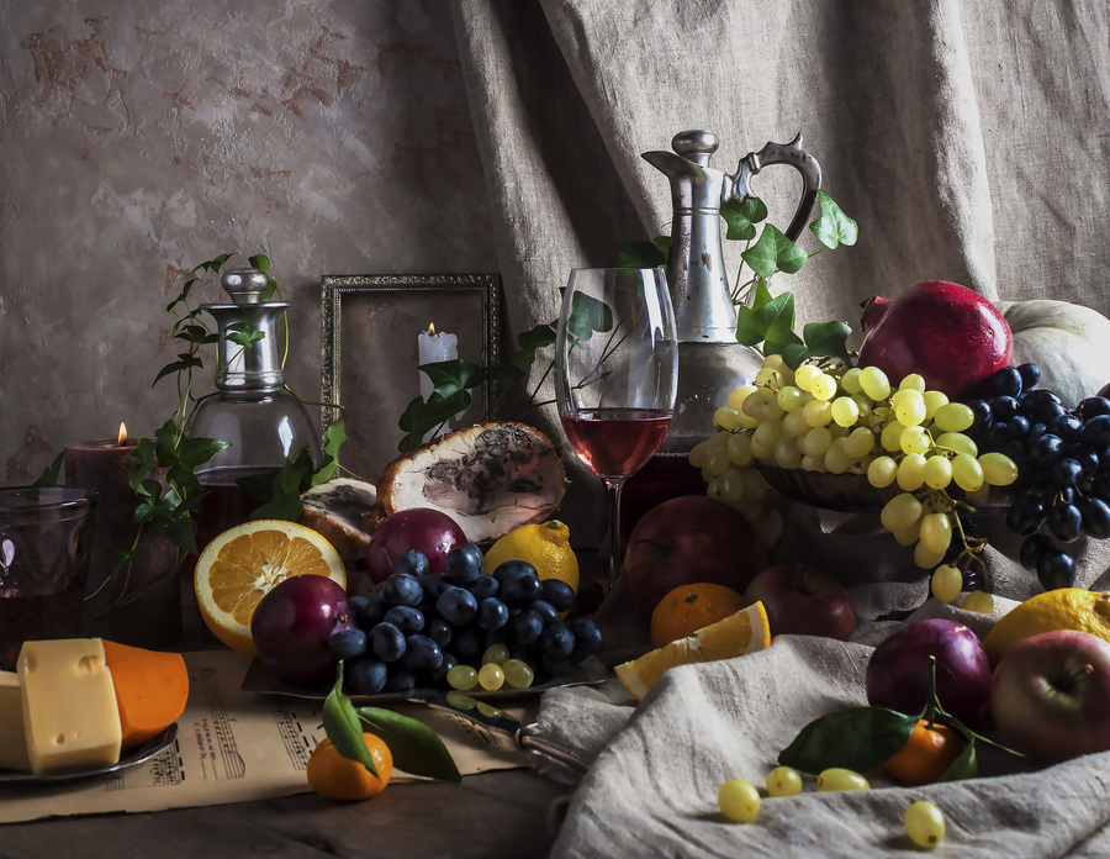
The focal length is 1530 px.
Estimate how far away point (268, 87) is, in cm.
127.4
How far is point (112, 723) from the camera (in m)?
0.74
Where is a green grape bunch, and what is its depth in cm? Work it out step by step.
Location: (862, 448)
Endpoints: (722, 406), (986, 497)
Size in the image = √((986 - 722)² + (497 - 406)²) = 279 px
Actual size ≈ 16.9 cm
Depth = focal length · actual size / size in the image = 1530 · 16.9 / 279 = 92.7 cm
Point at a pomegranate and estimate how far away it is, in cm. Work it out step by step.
Location: (936, 337)
Endpoints: (863, 328), (1013, 346)
Size in the image = √((1013 - 863)² + (346 - 328)²) = 151 px
Actual size ≈ 9.4 cm
Depth = focal length · actual size / size in the image = 1530 · 9.4 / 151 = 95.2 cm
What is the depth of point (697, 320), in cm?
110.0
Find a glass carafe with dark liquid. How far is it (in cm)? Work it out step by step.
Location: (706, 301)
Endpoints: (628, 531), (717, 138)
Size in the image = √((717 - 628)² + (531 - 138)²) = 403 px
Actual size ≈ 28.9 cm
Depth = focal length · actual size / size in the image = 1530 · 28.9 / 403 = 109.7 cm
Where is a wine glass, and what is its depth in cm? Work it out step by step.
Location: (617, 377)
Endpoints: (612, 581), (617, 268)
Size in the image = √((617 - 612)² + (581 - 268)²) = 313 px
Actual size ≈ 19.8 cm
Depth = focal length · actual size / size in the image = 1530 · 19.8 / 313 = 96.8 cm
